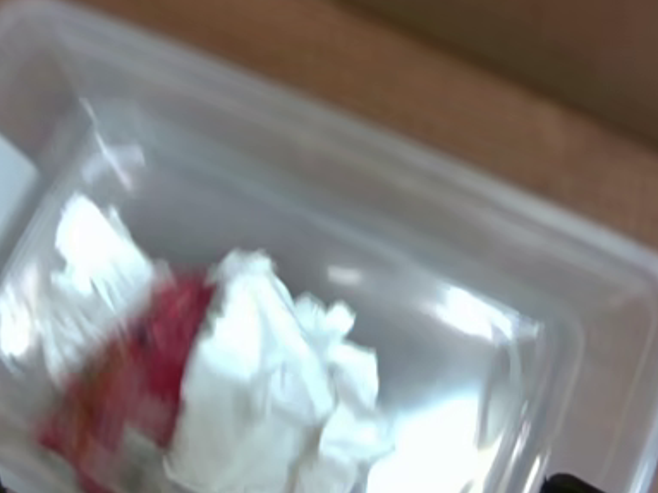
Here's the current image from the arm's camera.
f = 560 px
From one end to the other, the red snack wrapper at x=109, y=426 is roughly 128 millimetres.
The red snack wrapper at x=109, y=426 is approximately 52 millimetres in width.
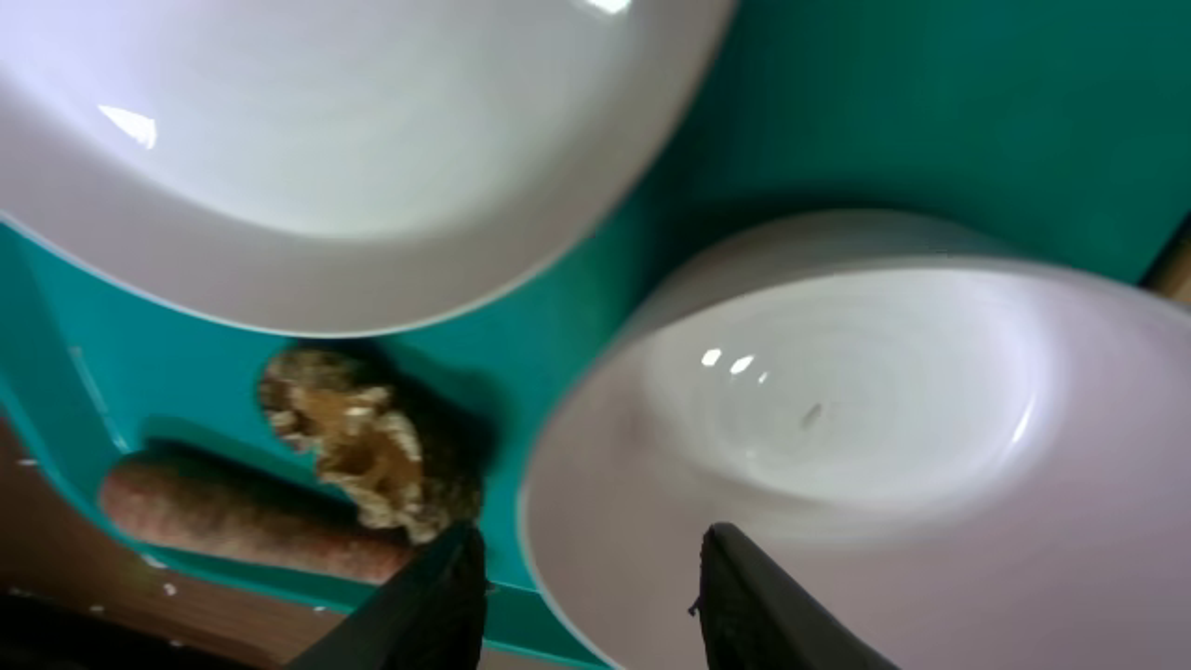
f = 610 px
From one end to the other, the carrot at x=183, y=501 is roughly 93 millimetres.
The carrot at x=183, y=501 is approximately 26 millimetres in width.
